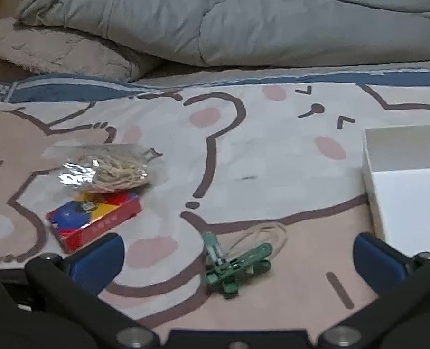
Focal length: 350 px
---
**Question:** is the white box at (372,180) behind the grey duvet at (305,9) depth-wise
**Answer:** No

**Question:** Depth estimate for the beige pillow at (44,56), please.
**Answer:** Roughly 60.7 cm

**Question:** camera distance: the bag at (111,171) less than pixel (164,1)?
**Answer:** Yes

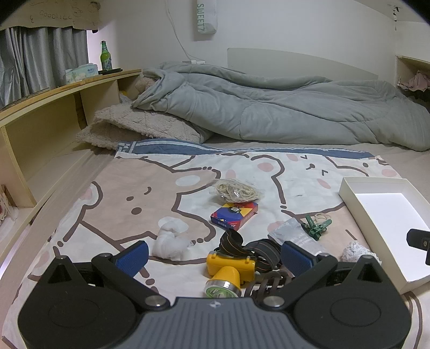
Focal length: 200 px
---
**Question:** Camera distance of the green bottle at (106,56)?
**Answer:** Roughly 87.1 cm

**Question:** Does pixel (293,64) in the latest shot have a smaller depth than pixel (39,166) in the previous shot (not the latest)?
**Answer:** No

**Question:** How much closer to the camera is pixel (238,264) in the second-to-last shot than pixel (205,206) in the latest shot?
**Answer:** 19.7 cm

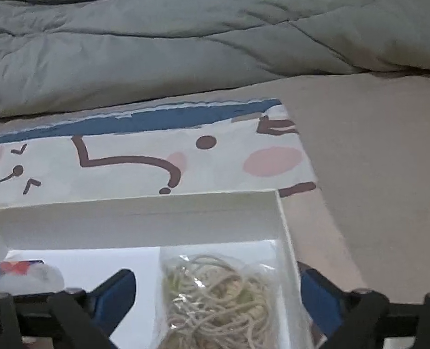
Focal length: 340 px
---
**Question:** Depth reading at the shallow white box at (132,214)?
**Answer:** Roughly 26.4 cm

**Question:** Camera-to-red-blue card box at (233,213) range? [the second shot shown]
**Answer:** Roughly 40.0 cm

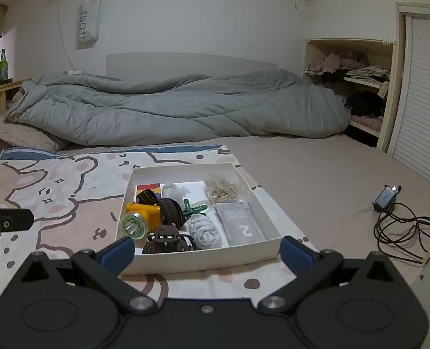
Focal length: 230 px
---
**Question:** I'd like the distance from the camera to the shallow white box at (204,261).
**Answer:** Roughly 32.7 cm

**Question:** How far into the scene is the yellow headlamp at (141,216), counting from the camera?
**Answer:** Roughly 37.0 cm

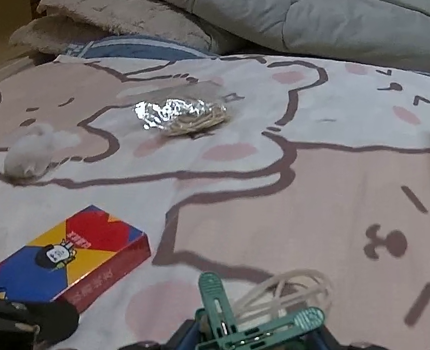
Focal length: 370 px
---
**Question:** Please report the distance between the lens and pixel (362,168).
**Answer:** Roughly 28.7 cm

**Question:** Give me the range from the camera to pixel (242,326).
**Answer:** Roughly 13.0 cm

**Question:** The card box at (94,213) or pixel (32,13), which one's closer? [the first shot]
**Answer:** The card box at (94,213)

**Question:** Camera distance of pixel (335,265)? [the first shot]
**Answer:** Roughly 25.3 cm

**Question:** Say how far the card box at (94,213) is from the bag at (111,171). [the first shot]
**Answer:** Roughly 4.7 cm

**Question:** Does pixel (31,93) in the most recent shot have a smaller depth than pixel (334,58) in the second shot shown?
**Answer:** Yes

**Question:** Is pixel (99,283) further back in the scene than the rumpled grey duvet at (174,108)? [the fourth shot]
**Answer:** No

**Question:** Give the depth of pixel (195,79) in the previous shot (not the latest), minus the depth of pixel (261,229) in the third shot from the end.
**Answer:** 97.7 cm

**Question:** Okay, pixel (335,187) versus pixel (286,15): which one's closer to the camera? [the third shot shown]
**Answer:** Pixel (335,187)

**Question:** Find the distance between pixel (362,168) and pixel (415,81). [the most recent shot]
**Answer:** Roughly 27.1 cm

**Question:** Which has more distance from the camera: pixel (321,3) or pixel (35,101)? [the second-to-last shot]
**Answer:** Pixel (321,3)

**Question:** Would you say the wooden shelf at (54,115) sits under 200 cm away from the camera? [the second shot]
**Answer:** Yes

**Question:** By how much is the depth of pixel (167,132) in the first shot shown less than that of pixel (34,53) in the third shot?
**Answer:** 13.1 cm

